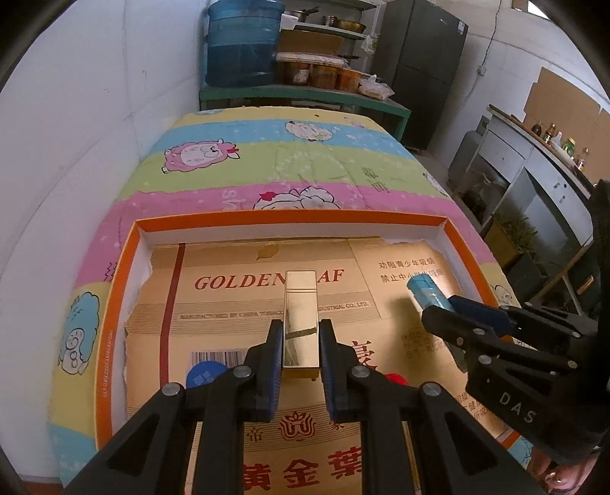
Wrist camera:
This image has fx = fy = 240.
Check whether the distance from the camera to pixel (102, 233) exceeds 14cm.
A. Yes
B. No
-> A.
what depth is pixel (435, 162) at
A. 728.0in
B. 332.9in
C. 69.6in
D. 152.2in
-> C.
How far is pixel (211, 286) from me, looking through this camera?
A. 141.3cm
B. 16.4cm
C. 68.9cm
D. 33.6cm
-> B.
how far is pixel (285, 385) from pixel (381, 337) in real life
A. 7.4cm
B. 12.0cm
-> A.
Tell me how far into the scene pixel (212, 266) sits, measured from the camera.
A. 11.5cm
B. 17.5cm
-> B.
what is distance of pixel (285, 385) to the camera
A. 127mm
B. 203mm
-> A.
